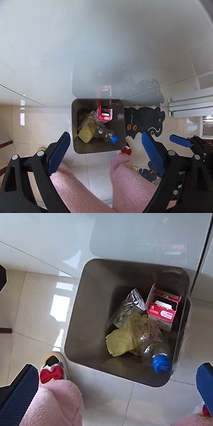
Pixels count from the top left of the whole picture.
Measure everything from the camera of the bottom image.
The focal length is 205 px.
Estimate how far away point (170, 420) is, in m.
0.646
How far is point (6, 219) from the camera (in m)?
0.241
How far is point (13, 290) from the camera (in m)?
0.905
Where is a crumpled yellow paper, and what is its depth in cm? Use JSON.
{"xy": [124, 340], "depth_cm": 45.7}
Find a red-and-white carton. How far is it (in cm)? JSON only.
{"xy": [163, 310], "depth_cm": 41.5}
